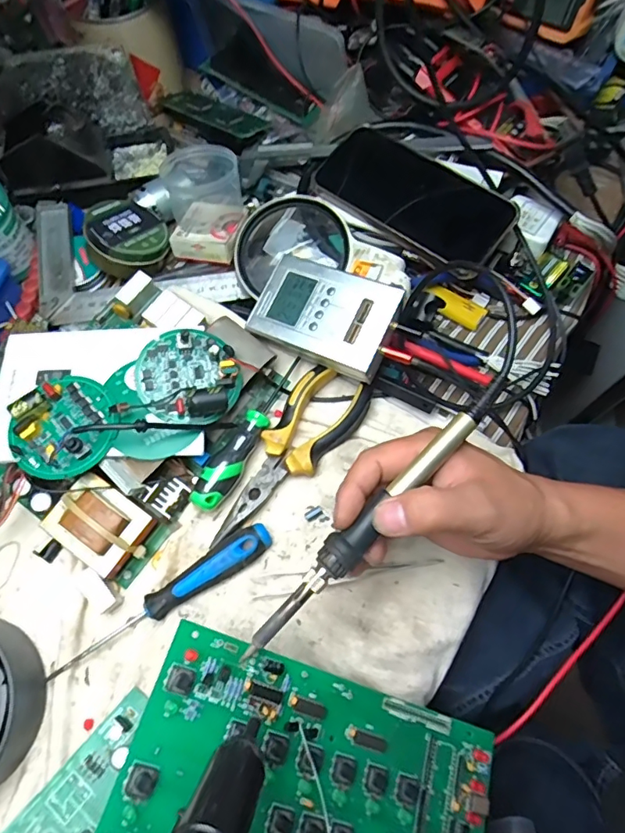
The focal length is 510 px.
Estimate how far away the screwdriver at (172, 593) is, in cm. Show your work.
Edges: (48, 681), (264, 526)
Actual span parallel to the image plane ~ 17.6 cm
Span in pixels = sqrt((264 - 48)**2 + (681 - 526)**2) = 266 px
Distance = focal length * actual span / span in pixels = 510 * 17.6 / 266 = 33.7 cm
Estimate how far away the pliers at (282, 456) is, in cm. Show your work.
Edges: (331, 369), (210, 548)
Actual span parallel to the image plane ~ 15.3 cm
Span in pixels = sqrt((331 - 210)**2 + (548 - 369)**2) = 216 px
Distance = focal length * actual span / span in pixels = 510 * 15.3 / 216 = 36.1 cm
